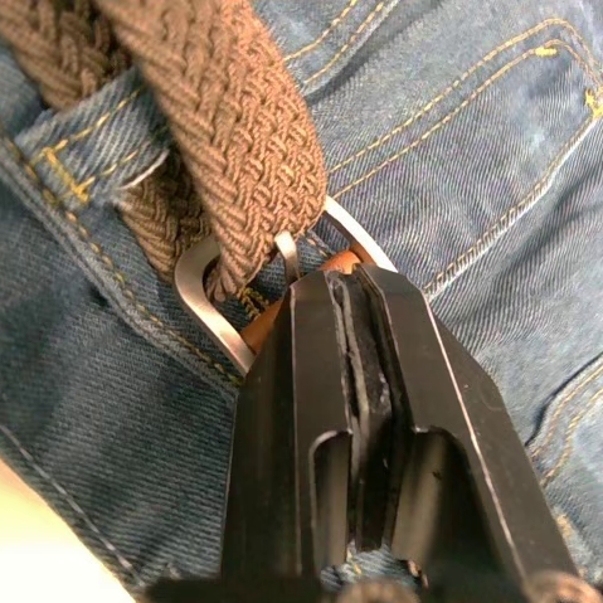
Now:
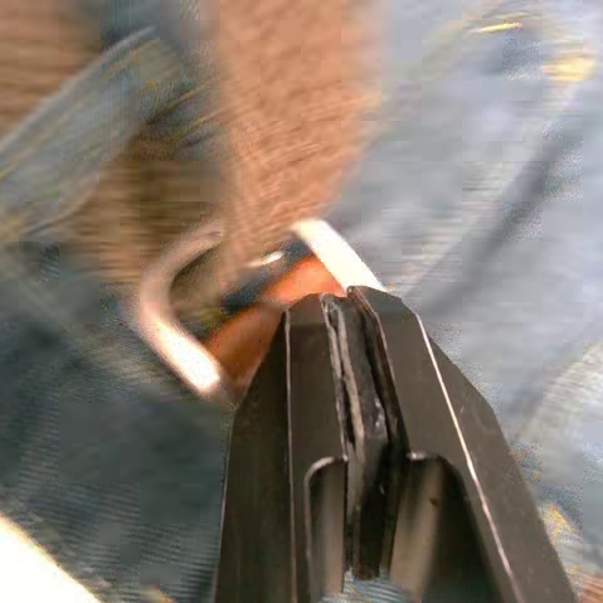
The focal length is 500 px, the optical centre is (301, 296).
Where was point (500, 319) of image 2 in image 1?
[520, 334]
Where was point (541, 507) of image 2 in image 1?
hidden
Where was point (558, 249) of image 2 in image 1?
[575, 273]
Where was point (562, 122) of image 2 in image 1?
[588, 152]
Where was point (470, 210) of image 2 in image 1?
[499, 225]
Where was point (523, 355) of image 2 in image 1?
[537, 371]
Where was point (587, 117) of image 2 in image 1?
out of view
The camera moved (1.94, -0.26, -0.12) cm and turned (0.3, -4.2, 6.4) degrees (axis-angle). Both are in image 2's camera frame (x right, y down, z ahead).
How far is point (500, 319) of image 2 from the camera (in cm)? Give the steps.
Match in image 1: (520, 334)
Lens distortion: small
Corrected for the turn = (520, 334) rotated by (-0.3, 4.2, -6.4) degrees = (568, 310)
Shift in x = 568 - 500 = 68 px
Pixels from centre = 568 - 301 = 267 px
Depth = (focal length × move right - pixels from centre × move ahead) / shift = (500 × 1.94 - 267 × (-0.12)) / 68 = (970 - (-32.04)) / 68 = 1002.04 / 68 = 14.7 cm
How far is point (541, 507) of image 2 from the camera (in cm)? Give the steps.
Match in image 1: hidden, so can't triangulate
Estimated depth ≈ 13.9 cm
